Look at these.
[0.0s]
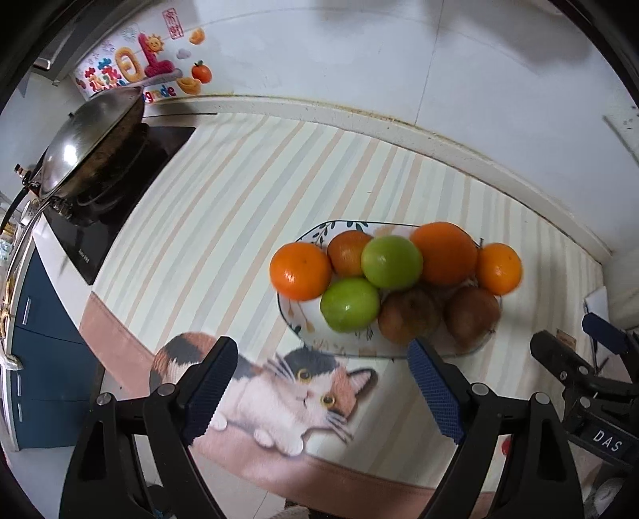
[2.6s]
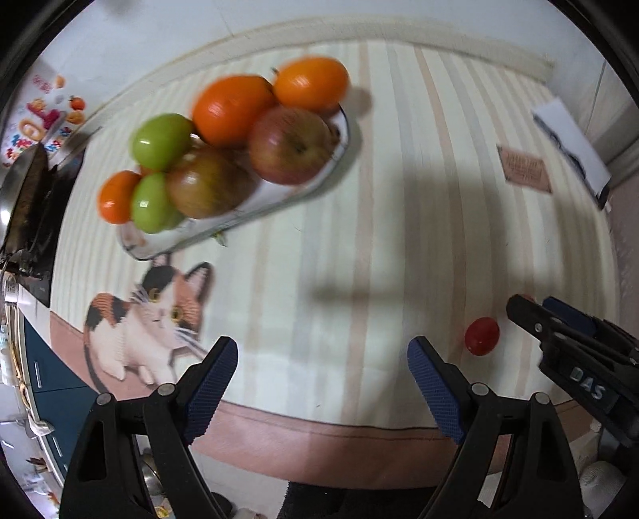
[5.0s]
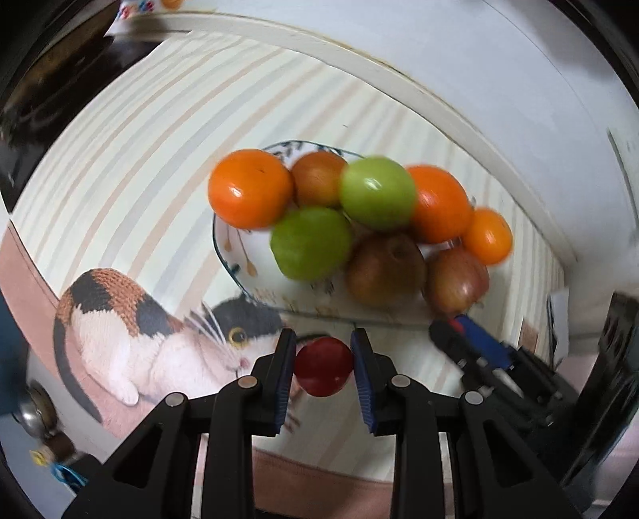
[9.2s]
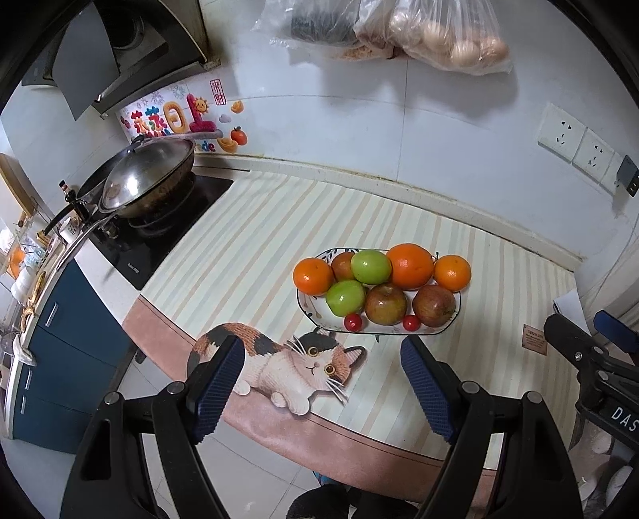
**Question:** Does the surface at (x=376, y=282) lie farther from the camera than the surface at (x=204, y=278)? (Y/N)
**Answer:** N

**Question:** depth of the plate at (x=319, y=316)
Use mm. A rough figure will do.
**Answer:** 389 mm, roughly.

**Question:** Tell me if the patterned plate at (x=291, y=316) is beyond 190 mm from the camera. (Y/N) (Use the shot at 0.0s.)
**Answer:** Y

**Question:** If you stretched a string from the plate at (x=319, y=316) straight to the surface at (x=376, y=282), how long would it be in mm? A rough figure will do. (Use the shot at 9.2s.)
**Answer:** I get 106 mm.

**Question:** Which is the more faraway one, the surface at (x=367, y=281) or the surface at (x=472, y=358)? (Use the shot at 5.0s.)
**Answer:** I think the surface at (x=367, y=281).

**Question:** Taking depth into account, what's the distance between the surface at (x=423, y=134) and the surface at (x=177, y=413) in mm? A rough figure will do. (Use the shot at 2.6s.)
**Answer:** It comes to 280 mm.

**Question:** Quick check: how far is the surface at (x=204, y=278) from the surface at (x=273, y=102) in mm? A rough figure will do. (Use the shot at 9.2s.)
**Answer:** Looks like 432 mm.

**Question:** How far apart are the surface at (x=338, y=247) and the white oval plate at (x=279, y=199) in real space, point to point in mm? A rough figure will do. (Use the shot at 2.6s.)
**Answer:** I get 63 mm.

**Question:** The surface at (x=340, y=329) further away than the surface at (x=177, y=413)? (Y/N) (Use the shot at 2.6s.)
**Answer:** Y

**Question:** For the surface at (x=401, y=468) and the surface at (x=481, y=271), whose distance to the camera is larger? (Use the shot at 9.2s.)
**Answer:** The surface at (x=481, y=271) is the more distant one.

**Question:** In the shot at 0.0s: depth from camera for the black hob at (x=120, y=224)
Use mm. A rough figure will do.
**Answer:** Approximately 353 mm.

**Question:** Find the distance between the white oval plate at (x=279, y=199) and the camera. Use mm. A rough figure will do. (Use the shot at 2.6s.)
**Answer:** 192 mm from the camera.

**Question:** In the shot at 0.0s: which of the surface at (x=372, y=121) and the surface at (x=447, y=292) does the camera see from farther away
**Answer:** The surface at (x=372, y=121), I'd say.

